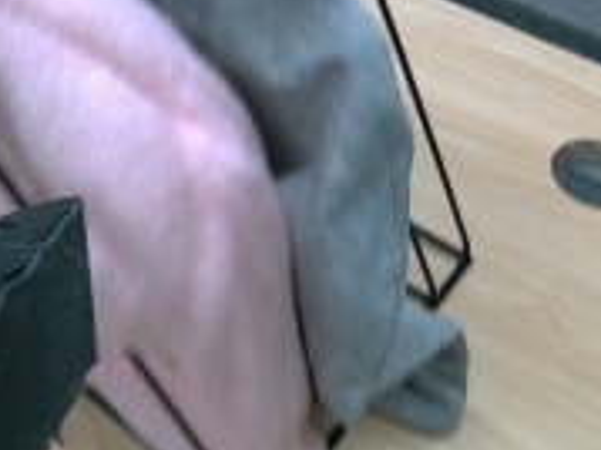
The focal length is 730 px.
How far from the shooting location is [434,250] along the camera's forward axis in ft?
1.157

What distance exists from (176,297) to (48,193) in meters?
0.041

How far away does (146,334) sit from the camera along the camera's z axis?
0.196 m

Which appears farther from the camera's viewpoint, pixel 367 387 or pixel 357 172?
pixel 367 387

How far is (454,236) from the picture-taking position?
0.357 m

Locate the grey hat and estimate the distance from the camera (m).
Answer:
(313,68), 0.195 m

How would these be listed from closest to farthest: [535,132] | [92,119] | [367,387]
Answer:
[92,119], [367,387], [535,132]

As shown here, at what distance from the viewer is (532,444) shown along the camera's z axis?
0.975 feet

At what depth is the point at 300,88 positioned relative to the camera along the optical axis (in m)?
0.198

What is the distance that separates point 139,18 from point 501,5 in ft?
4.476

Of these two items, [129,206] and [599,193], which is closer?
[129,206]

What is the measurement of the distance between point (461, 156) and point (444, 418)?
151mm

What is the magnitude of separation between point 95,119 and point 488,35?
13.42 inches

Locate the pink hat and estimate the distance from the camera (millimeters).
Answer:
[95,122], 172 millimeters

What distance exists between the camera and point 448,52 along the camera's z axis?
44.3 centimetres

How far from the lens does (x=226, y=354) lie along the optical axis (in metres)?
0.203

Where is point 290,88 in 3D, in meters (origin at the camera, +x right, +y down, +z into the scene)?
(-0.003, -0.037, 0.199)

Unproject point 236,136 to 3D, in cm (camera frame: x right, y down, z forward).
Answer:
(-1.6, -2.3, 18.9)

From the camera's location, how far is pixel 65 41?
17.0 centimetres
